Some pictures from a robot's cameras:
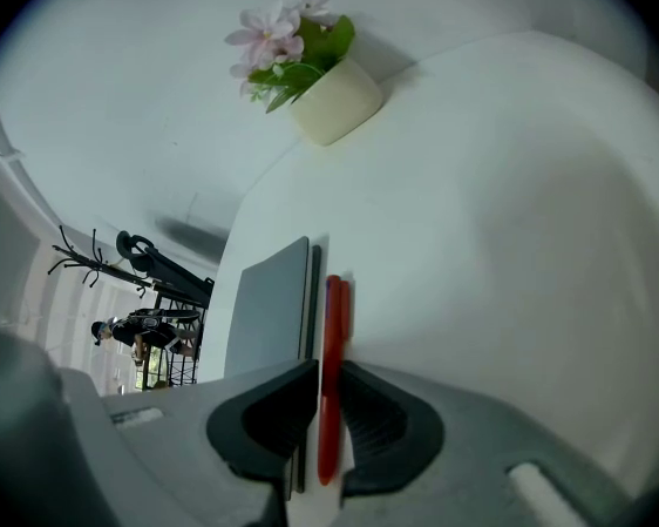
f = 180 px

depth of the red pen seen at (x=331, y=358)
Around 0.109 meters.
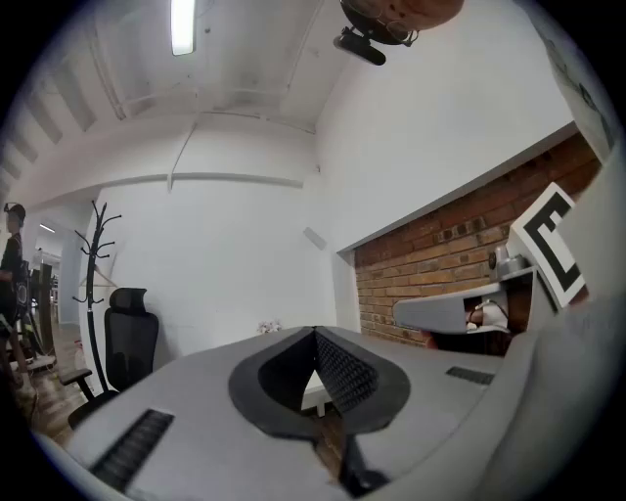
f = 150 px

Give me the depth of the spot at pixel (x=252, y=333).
Around 0.993 meters.
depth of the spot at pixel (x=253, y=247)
Around 1.186 meters.
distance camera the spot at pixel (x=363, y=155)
Around 0.892 meters.
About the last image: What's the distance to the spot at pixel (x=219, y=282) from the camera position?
Around 1.020 meters.
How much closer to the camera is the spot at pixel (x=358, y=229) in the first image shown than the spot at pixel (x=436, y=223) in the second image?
0.458 meters.
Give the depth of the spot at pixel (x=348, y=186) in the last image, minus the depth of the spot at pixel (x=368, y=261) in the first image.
0.939 meters.
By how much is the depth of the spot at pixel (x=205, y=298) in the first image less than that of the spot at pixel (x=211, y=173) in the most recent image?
0.422 meters.
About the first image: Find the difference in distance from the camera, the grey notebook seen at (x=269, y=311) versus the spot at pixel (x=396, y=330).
Around 0.067 meters.
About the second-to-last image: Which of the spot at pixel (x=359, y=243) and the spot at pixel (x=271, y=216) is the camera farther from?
The spot at pixel (x=271, y=216).
